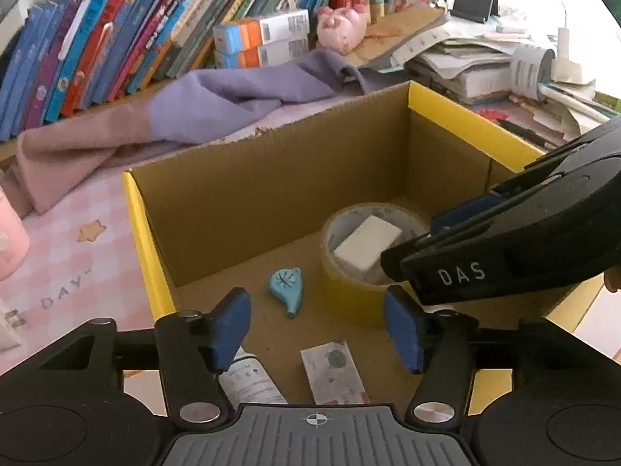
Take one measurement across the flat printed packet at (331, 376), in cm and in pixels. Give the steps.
Physical span ≈ 3.1 cm
Opposite edges: (308, 384), (357, 369)
Span in pixels = √((357 - 308)² + (384 - 369)²) = 51 px
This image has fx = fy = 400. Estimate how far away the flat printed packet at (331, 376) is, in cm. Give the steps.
Depth = focal length × physical span / span in pixels = 400 × 3.1 / 51 = 24.3 cm
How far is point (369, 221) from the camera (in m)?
0.305
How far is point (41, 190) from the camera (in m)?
0.411
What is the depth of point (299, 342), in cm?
27.1
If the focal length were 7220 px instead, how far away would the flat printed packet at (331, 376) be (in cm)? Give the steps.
Depth = focal length × physical span / span in pixels = 7220 × 3.1 / 51 = 438.9 cm
